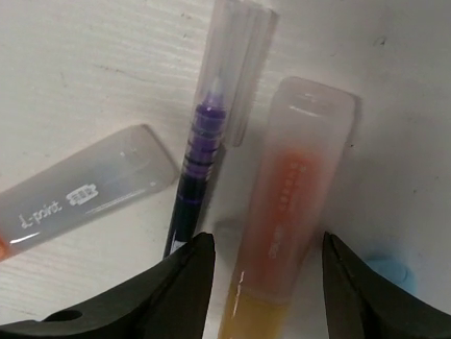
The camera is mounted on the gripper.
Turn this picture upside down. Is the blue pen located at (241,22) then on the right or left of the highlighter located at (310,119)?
right
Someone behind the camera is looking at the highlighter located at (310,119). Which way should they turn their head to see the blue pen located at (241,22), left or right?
left
